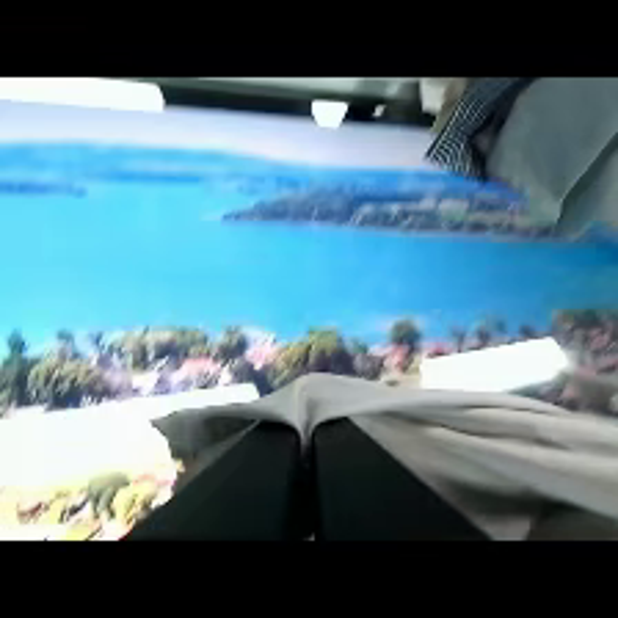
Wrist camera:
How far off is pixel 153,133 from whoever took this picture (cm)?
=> Approximately 52.4 cm
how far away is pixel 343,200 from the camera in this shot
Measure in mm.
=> Approximately 534 mm
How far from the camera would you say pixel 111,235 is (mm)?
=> Approximately 470 mm
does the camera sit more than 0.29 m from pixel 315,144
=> Yes
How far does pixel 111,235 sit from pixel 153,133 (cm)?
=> Approximately 10.4 cm
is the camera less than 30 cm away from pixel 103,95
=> No
